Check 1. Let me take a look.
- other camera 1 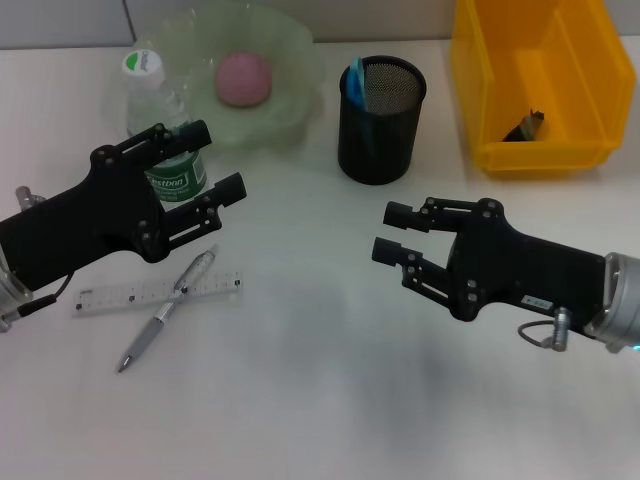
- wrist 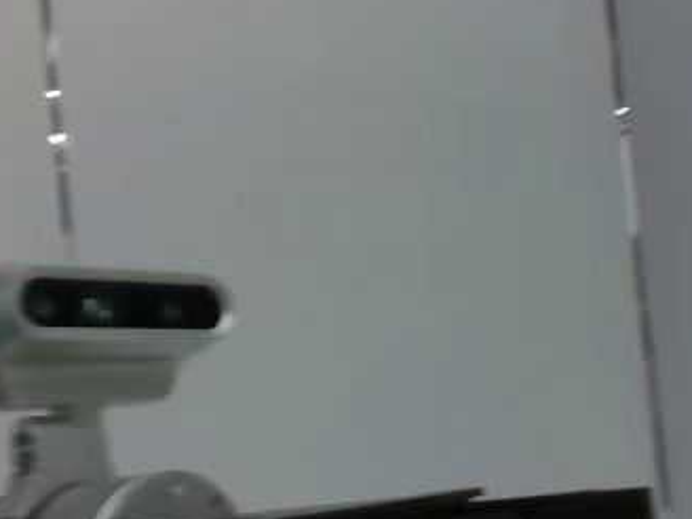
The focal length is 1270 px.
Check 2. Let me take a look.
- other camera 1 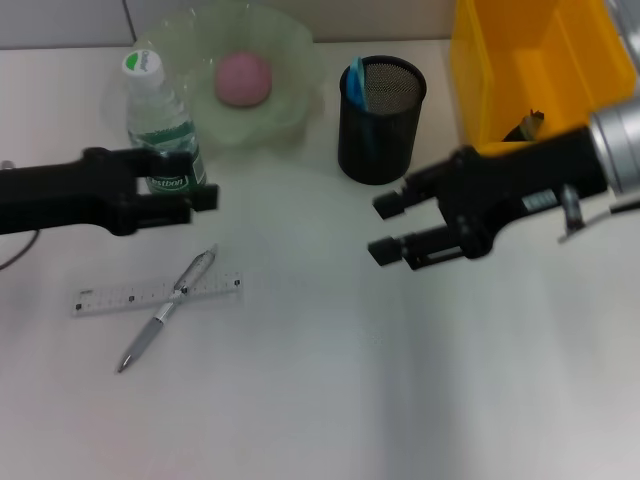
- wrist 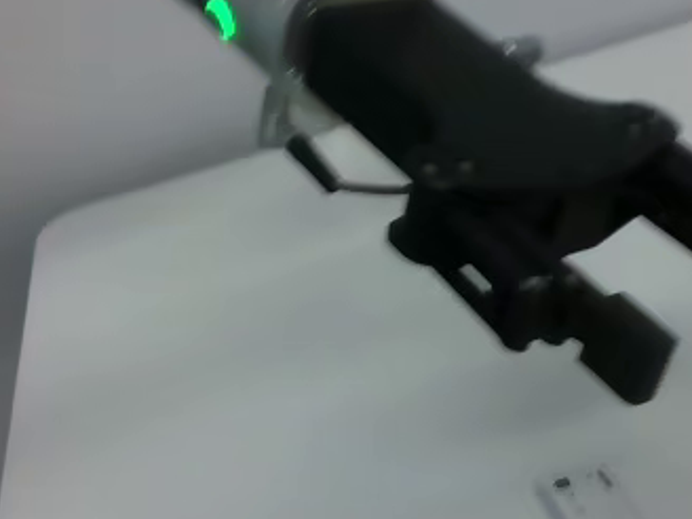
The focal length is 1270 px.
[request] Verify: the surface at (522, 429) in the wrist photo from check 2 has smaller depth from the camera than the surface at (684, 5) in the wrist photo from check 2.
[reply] yep
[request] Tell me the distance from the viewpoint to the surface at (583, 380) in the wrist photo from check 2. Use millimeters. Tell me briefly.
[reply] Around 526 millimeters.
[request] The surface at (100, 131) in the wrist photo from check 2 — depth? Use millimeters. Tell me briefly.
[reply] That's 818 millimeters.
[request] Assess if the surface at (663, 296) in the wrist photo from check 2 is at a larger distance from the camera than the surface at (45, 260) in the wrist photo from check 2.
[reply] nope
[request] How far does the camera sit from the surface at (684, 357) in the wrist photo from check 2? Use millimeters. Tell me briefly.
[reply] Roughly 520 millimeters.
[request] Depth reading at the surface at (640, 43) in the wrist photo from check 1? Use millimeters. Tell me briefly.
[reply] It's roughly 905 millimeters from the lens.
